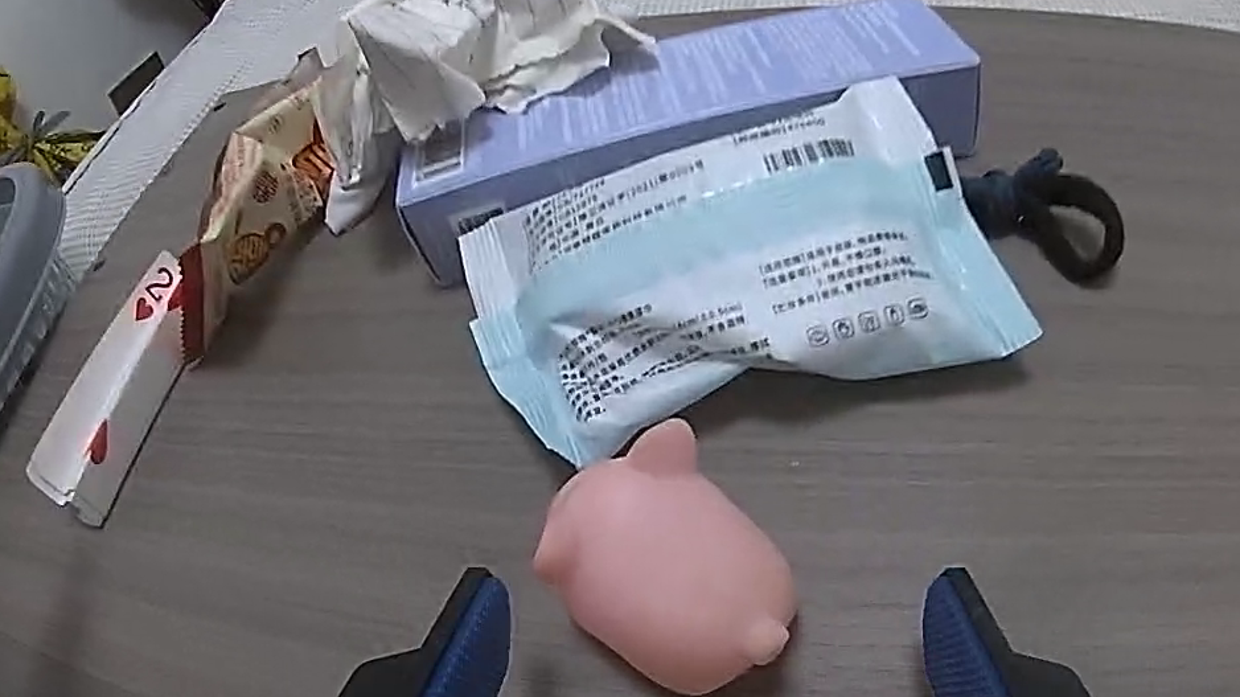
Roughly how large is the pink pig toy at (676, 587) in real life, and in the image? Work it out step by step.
True size ≈ 4.2 cm
Endpoints: (589, 467), (740, 676)
Apparent size = √((740 − 589)² + (676 − 467)²) = 258 px
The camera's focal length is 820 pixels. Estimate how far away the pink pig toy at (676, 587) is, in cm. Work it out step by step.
Depth = focal length × true size / apparent size = 820 × 4.2 / 258 = 13.3 cm
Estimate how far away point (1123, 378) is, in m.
0.16
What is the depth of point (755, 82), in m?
0.19
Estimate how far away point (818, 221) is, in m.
0.16
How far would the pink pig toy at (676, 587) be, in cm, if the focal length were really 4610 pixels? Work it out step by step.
Depth = focal length × true size / apparent size = 4610 × 4.2 / 258 = 75.0 cm
